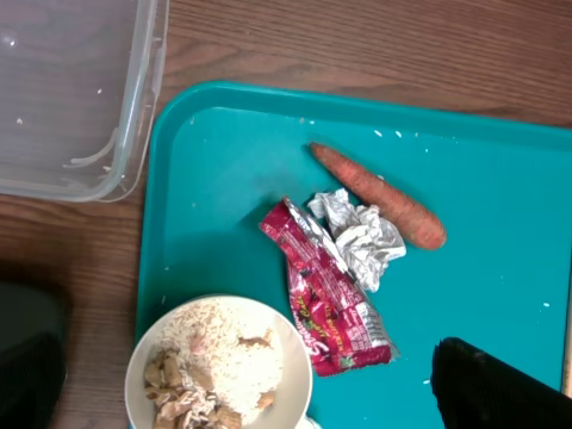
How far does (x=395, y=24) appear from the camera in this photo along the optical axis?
1.017 feet

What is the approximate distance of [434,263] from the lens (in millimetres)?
328

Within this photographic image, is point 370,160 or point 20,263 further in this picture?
point 370,160

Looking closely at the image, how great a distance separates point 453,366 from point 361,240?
173 mm

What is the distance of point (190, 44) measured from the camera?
271 mm

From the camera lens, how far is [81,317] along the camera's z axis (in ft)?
0.865

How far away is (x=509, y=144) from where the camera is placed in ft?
1.114

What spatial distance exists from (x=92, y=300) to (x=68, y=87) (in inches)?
5.88

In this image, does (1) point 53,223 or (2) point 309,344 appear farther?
(2) point 309,344

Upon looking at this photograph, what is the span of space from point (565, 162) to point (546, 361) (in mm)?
177

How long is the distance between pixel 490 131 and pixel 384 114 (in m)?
0.093

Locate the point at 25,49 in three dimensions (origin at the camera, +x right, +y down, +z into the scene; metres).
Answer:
(-0.173, -0.110, 0.242)

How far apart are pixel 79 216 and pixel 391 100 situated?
0.251 metres

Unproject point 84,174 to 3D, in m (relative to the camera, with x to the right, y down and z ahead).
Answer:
(-0.138, -0.027, 0.253)

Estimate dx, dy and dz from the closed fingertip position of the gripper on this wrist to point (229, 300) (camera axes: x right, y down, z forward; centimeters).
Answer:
(-2.8, 2.3, 15.8)

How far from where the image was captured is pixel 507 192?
34.3 cm

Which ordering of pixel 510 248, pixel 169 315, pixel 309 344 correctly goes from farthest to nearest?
pixel 510 248 > pixel 309 344 > pixel 169 315

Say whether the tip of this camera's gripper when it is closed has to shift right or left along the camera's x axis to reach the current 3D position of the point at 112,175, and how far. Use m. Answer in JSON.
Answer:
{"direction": "left", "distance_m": 0.069}

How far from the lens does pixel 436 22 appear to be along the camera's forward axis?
0.319 meters

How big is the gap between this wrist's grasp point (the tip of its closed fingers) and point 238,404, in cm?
20.1

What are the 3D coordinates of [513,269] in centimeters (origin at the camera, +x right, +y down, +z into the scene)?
(19.4, 4.8, 34.9)

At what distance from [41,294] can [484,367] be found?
268 mm

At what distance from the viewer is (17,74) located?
0.241m

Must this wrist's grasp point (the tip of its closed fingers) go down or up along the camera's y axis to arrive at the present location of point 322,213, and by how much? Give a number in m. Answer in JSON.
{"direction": "up", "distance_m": 0.035}

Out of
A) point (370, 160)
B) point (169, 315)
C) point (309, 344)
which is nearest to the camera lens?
point (169, 315)

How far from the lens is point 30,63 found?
0.243 metres

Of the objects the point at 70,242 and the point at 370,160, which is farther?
the point at 370,160
